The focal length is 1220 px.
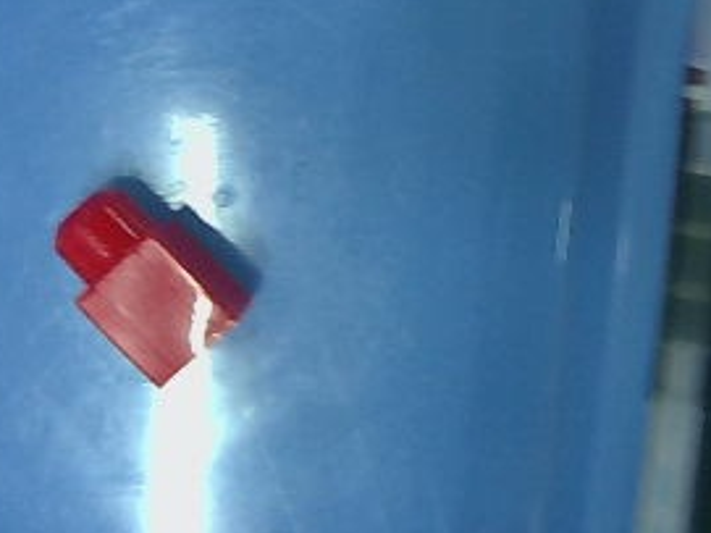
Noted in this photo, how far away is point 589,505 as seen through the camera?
1.202ft

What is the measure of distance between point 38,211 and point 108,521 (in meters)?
0.10

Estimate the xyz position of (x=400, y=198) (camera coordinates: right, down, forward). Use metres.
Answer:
(0.014, -0.021, 0.376)

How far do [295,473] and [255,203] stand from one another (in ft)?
0.29

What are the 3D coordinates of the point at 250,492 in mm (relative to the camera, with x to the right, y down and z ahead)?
(-33, 71, 395)

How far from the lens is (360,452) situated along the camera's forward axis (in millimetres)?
392

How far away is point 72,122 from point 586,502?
19.3cm

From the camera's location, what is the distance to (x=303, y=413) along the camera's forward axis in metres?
0.39

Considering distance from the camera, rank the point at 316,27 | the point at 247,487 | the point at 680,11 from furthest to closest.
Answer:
the point at 247,487, the point at 316,27, the point at 680,11

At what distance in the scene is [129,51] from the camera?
36.9 centimetres

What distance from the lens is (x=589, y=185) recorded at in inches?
14.37

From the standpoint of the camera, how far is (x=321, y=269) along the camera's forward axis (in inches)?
15.00

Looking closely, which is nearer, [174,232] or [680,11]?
[680,11]

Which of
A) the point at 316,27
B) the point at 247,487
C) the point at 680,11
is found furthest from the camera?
the point at 247,487

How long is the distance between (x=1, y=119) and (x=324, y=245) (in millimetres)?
106

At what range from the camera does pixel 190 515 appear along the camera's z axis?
0.40 m

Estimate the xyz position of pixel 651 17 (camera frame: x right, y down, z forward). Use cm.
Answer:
(8.4, -7.0, 33.7)

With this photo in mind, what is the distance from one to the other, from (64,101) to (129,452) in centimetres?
11.3

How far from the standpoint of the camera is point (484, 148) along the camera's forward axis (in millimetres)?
372

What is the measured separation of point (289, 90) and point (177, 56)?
0.118 feet

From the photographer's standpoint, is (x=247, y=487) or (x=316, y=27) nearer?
(x=316, y=27)

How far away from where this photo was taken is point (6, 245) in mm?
382

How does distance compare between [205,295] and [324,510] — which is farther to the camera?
[324,510]
